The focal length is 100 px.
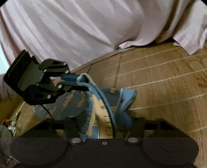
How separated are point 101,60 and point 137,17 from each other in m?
0.254

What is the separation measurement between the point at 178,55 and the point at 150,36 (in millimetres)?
117

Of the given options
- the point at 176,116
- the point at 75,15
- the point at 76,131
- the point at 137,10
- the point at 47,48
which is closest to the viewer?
the point at 76,131

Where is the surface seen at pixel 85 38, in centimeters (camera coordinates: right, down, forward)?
(-10.0, -26.0, 44.0)

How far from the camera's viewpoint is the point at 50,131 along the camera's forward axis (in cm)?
6.0

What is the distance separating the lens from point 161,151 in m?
0.040

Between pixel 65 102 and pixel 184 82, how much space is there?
356mm

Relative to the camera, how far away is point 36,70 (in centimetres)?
15.6

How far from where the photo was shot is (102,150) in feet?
0.153

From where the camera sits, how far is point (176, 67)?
17.8 cm

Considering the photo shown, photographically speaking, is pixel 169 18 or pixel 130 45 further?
pixel 130 45

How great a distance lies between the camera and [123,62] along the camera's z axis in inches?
12.53

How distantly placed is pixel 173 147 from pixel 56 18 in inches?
23.36

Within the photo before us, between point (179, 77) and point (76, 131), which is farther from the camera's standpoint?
point (179, 77)

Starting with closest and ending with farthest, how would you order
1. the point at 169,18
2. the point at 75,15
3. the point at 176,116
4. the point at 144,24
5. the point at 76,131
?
1. the point at 76,131
2. the point at 176,116
3. the point at 169,18
4. the point at 144,24
5. the point at 75,15

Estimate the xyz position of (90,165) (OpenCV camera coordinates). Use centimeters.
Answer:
(-0.7, 3.7, 3.6)

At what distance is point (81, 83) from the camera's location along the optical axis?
133 mm

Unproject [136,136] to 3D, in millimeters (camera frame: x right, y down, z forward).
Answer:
(22, 33, 60)

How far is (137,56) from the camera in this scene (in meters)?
0.299

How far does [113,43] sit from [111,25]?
91 millimetres

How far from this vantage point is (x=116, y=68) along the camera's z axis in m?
0.315

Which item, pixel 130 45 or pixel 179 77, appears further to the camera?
pixel 130 45

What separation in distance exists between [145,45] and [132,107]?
27.0 cm
